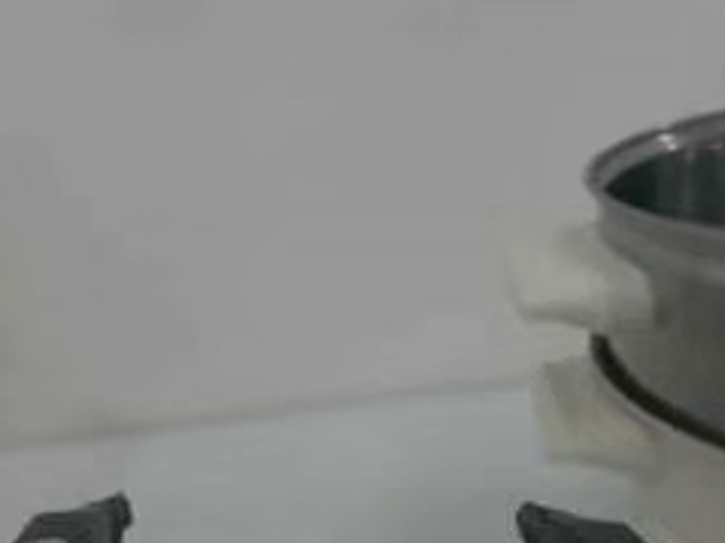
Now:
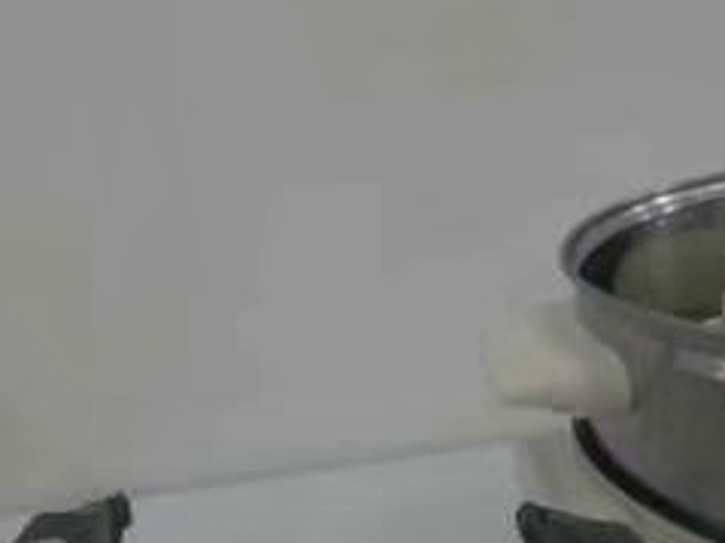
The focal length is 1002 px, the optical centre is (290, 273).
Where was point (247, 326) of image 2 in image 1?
[262, 261]
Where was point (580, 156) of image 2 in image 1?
[602, 97]
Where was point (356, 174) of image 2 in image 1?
[375, 110]
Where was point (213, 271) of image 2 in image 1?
[230, 205]
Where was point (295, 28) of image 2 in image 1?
out of view
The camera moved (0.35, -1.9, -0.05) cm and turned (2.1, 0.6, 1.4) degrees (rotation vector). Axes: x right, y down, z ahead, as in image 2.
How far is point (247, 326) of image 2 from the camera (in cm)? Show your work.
In image 1: (262, 261)
Lens distortion: small
With the camera's turn undone = (262, 261) rotated by (-2.1, -0.6, -1.4) degrees = (252, 299)
Disparity in y = 299 - 326 = -27 px
Pixels from centre = 299 - 273 = 26 px
Depth = (focal length × move down - pixels from centre × move ahead) / disparity = (1002 × (-1.9) - 26 × (-0.05)) / (-27) = (-1903.8 - (-1.3)) / (-27) = -1902.5 / (-27) = 70.5 cm
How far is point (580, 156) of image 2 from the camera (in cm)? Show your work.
In image 1: (602, 97)
Lens distortion: small
With the camera's turn undone = (602, 97) rotated by (-2.1, -0.6, -1.4) degrees = (585, 128)
Disparity in y = 128 - 156 = -28 px
Pixels from centre = 128 - 273 = -145 px
Depth = (focal length × move down - pixels from centre × move ahead) / disparity = (1002 × (-1.9) - (-145) × (-0.05)) / (-28) = (-1903.8 - 7.25) / (-28) = -1911.05 / (-28) = 68.3 cm
